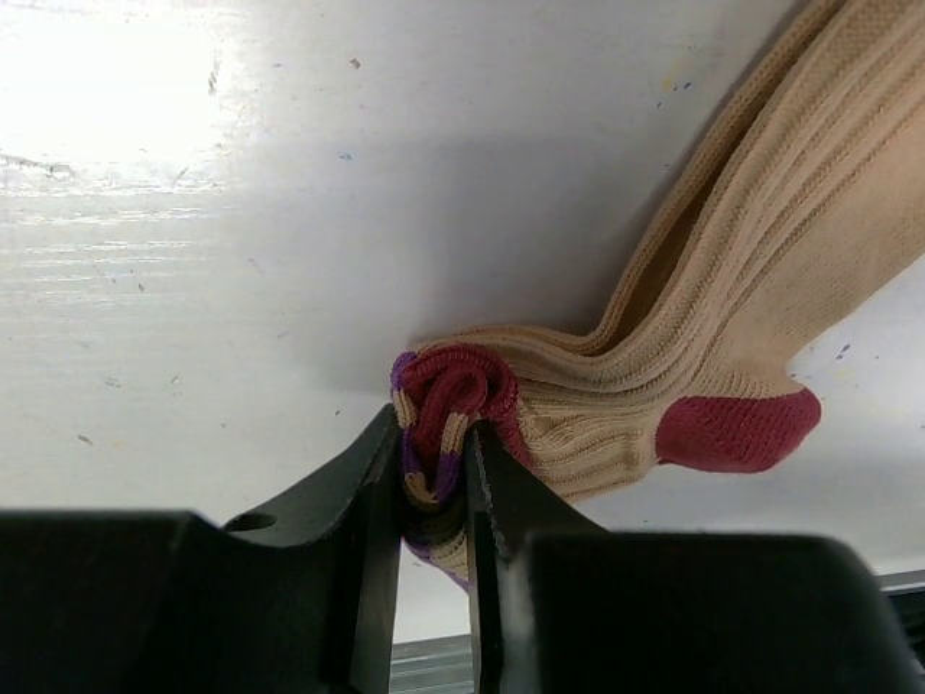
Q: You're trying to reach the sock. Move left or right?
A: right
Q: What's the z-distance of the sock from the camera? [metres]
A: 0.13 meters
